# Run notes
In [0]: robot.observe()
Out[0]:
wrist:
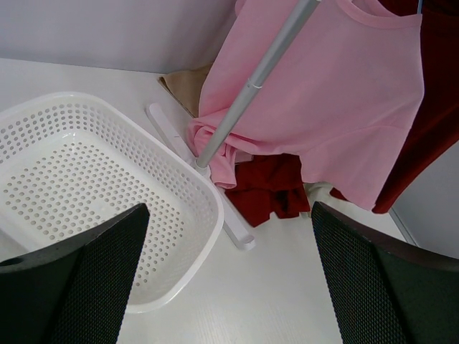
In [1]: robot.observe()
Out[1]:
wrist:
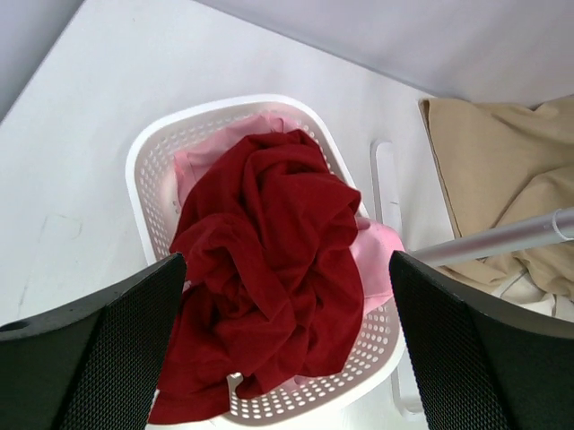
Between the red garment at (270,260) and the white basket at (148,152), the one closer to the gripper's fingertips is the red garment.
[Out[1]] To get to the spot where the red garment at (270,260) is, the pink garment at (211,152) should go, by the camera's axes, 82 mm right, 125 mm down and 104 mm back.
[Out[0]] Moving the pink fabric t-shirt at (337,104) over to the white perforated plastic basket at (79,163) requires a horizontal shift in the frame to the left.
